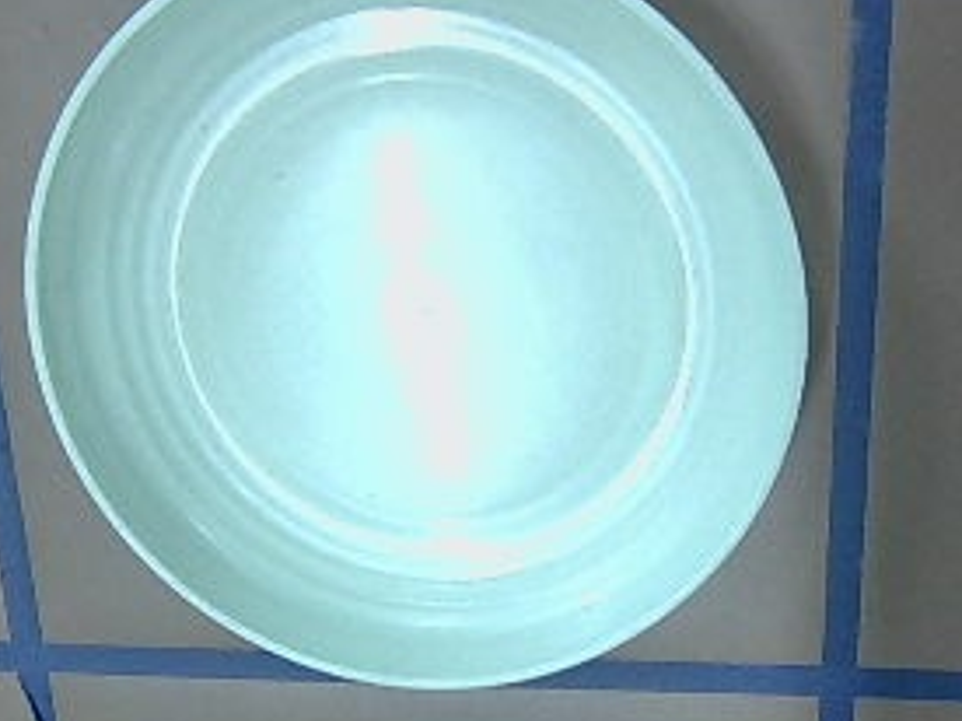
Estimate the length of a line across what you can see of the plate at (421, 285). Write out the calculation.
Real span: about 19.4 cm
Edges: (29, 302), (802, 302)
Span in pixels = 802 - 29 = 773 px
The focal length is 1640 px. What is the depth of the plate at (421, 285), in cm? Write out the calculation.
Depth = focal length * real span / span in pixels = 1640 * 19.4 / 773 = 41.2 cm
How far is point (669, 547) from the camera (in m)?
0.429
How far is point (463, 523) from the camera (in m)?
0.443
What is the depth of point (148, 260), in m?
0.421
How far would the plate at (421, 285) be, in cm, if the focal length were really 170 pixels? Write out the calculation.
Depth = focal length * real span / span in pixels = 170 * 19.4 / 773 = 4.3 cm
